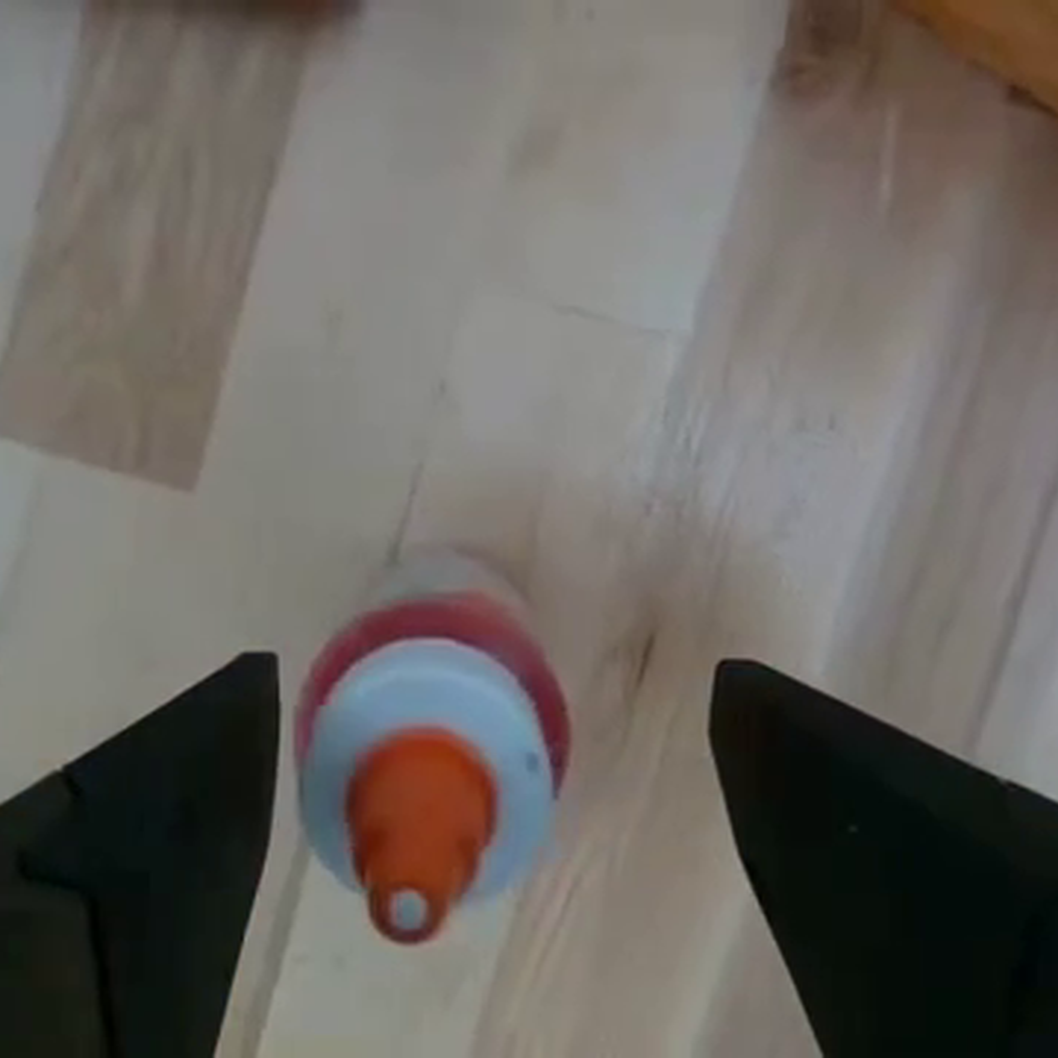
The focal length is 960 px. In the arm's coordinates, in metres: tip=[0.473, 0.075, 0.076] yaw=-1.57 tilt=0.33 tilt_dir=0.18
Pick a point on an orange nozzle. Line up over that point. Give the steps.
Orange nozzle: at (418, 806)
Going straight down, the gripper lands at: (501, 697)
Error right in the picture ≈ -0.008 m
Error up in the picture ≈ -0.007 m
Picture right, in the arm's axes = (cos(yaw), sin(yaw)) = (cos(-1.57), sin(-1.57)) = (0.001, -1.000)
Picture up, in the arm's axes = (-sin(yaw), cos(yaw)) = (1.000, 0.001)
Move = error right × picture right + error up × picture up = -0.008 × (0.001, -1.000) + (-0.007) × (1.000, 0.001) = (-0.007, 0.008) m
New position = tip + move = (0.473, 0.075) + (-0.007, 0.008) = (0.466, 0.083) m
Length of the move = √((-0.007)² + 0.008²) = 0.011 m
Lined up before the move (within 0.02 m)? 0.011 < 0.02, so yes
